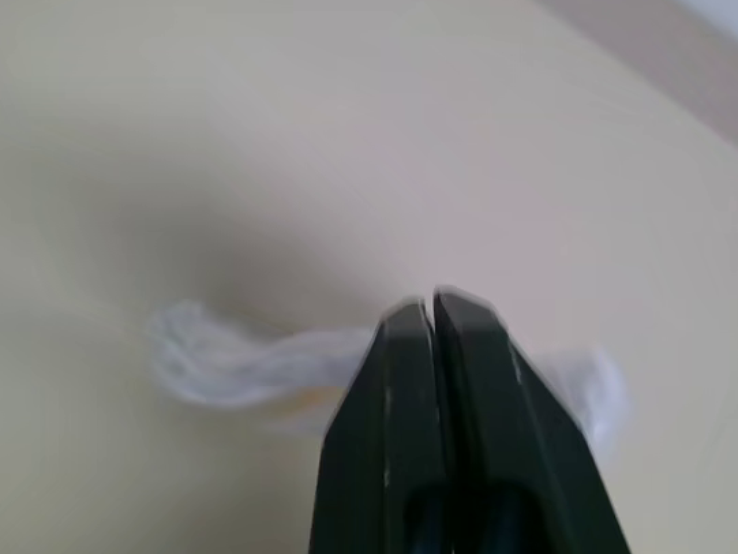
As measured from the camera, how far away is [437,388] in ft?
0.231

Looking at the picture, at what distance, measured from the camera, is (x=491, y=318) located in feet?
0.258

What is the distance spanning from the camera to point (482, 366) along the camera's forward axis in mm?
69

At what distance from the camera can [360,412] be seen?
0.067 m

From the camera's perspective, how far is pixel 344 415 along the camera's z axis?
6.8 centimetres

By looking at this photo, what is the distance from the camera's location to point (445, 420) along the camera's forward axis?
70 millimetres

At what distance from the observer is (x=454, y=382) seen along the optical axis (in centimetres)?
7.1
